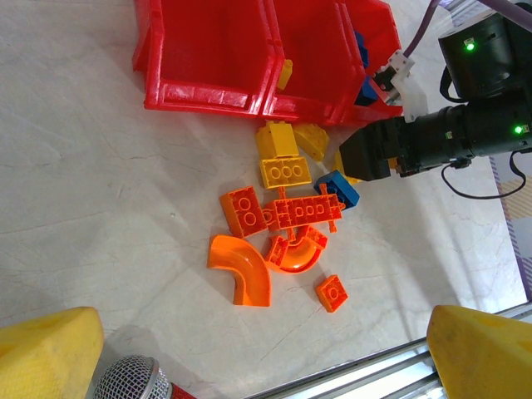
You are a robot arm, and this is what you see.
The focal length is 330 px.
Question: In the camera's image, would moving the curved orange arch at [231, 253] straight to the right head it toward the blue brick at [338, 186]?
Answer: Yes

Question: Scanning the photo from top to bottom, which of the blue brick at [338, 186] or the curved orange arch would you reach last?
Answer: The curved orange arch

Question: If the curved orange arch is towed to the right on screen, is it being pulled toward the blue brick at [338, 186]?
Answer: Yes

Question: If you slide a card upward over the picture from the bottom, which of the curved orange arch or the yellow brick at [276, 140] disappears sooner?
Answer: The curved orange arch

